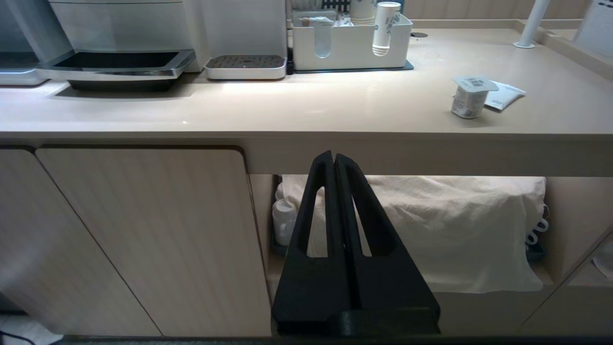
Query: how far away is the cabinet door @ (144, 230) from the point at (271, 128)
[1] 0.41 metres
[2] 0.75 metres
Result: 1
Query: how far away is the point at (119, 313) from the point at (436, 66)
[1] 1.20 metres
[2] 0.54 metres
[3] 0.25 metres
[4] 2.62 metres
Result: 1
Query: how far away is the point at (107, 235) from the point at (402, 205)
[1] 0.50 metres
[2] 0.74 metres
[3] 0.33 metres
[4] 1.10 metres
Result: 2
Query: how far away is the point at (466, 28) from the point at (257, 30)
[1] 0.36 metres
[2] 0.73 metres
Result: 2
